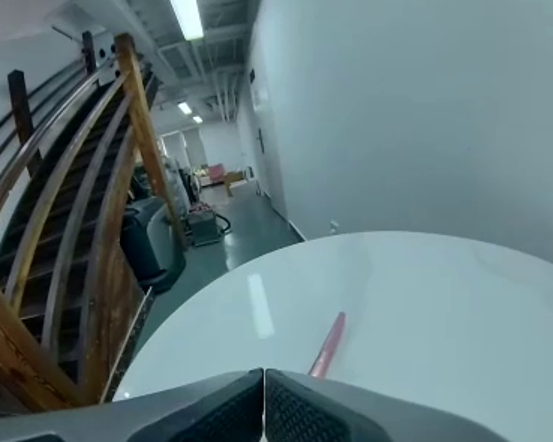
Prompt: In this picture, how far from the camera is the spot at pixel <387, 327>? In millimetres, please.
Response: Approximately 192 millimetres.

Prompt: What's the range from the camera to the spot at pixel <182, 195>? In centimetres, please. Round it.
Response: It's 280 centimetres away.

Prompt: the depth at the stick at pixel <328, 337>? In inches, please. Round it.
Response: Approximately 7 inches.

